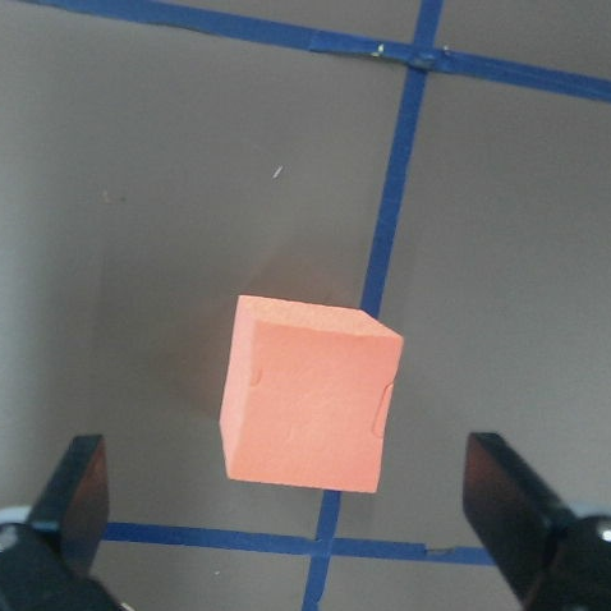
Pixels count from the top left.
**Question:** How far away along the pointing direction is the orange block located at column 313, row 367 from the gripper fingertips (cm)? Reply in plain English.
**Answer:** In the gripper's forward direction, the gap from the tips to the orange block located at column 313, row 367 measures 6.7 centimetres.

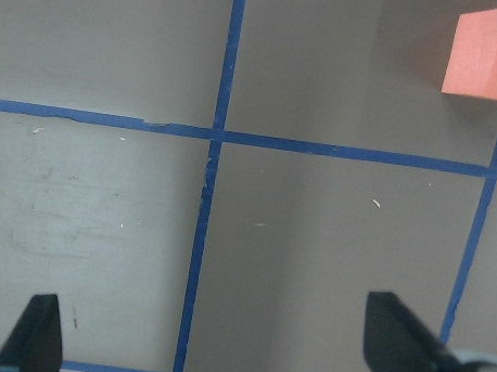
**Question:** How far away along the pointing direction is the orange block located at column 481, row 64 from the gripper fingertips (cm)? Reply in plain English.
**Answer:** In the gripper's forward direction, the gap from the tips to the orange block located at column 481, row 64 measures 24.2 centimetres.

